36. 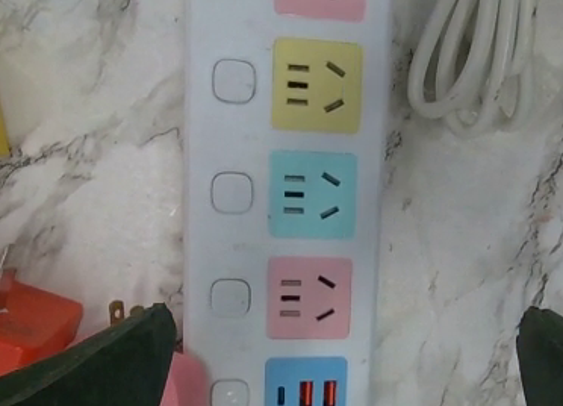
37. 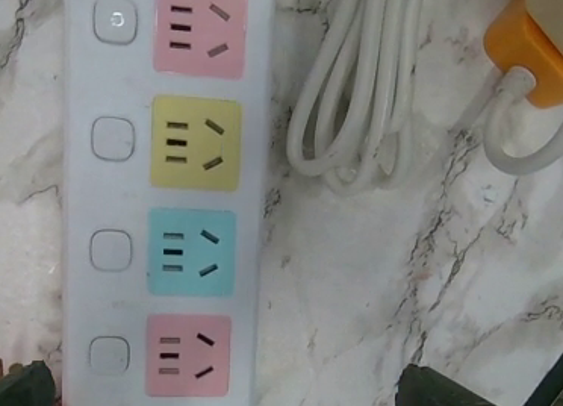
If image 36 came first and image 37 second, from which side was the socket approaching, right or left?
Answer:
right
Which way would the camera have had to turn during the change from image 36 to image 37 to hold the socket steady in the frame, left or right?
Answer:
left
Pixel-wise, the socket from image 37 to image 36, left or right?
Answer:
right
